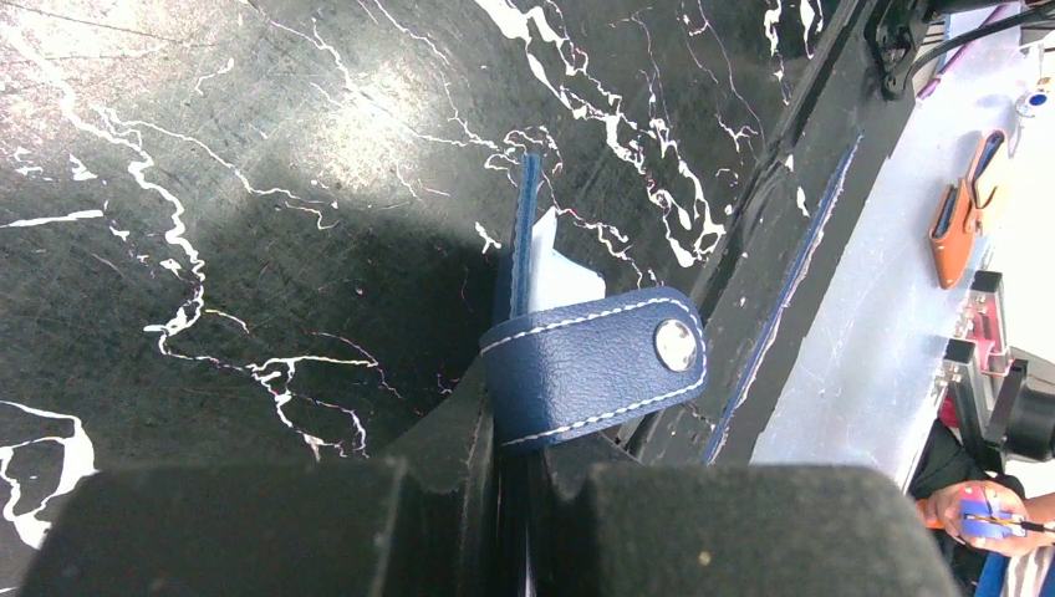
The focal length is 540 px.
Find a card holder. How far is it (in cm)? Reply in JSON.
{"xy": [954, 226], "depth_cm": 55.6}
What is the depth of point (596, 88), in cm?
23.0
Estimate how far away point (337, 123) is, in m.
0.165
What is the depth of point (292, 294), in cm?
16.6
